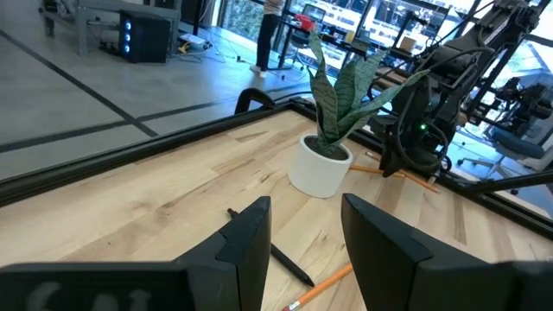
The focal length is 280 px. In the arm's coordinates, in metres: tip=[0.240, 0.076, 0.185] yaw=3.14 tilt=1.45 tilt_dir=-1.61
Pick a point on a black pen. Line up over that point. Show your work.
Black pen: pixel (281, 257)
Where the gripper would land: below the image
Offset right in the image ~ 0.056 m
Offset up in the image ~ 0.156 m
Image right, in the arm's axes = (cos(yaw), sin(yaw)) = (cos(3.14), sin(3.14)) = (-1.000, 0.002)
Image up, in the arm's axes = (-sin(yaw), cos(yaw)) = (-0.002, -1.000)
Move = offset right * image right + offset up * image up = 0.056 * (-1.000, 0.002) + 0.156 * (-0.002, -1.000) = (-0.056, -0.156) m
New position = tip + move = (0.240, 0.076) + (-0.056, -0.156) = (0.184, -0.080) m
Distance to move = sqrt((-0.056)**2 + (-0.156)**2) = 0.166 m
Lined up already (within 0.02 m)? 0.166 >= 0.02, so no
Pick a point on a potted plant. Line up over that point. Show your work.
Potted plant: pixel (320, 168)
Where the gripper would land: below the image
Offset right in the image ~ 0.101 m
Offset up in the image ~ 0.305 m
Image right, in the arm's axes = (cos(yaw), sin(yaw)) = (cos(3.14), sin(3.14)) = (-1.000, 0.002)
Image up, in the arm's axes = (-sin(yaw), cos(yaw)) = (-0.002, -1.000)
Move = offset right * image right + offset up * image up = 0.101 * (-1.000, 0.002) + 0.305 * (-0.002, -1.000) = (-0.102, -0.305) m
New position = tip + move = (0.240, 0.076) + (-0.102, -0.305) = (0.138, -0.229) m
Distance to move = sqrt((-0.102)**2 + (-0.305)**2) = 0.322 m
Lined up already (within 0.02 m)? 0.322 >= 0.02, so no
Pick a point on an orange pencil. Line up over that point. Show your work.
Orange pencil: pixel (312, 294)
Where the gripper would land: below the image
Offset right in the image ~ 0.092 m
Offset up in the image ~ 0.117 m
Image right, in the arm's axes = (cos(yaw), sin(yaw)) = (cos(3.14), sin(3.14)) = (-1.000, 0.002)
Image up, in the arm's axes = (-sin(yaw), cos(yaw)) = (-0.002, -1.000)
Move = offset right * image right + offset up * image up = 0.092 * (-1.000, 0.002) + 0.117 * (-0.002, -1.000) = (-0.092, -0.117) m
New position = tip + move = (0.240, 0.076) + (-0.092, -0.117) = (0.148, -0.041) m
Distance to move = sqrt((-0.092)**2 + (-0.117)**2) = 0.149 m
Lined up already (within 0.02 m)? 0.149 >= 0.02, so no
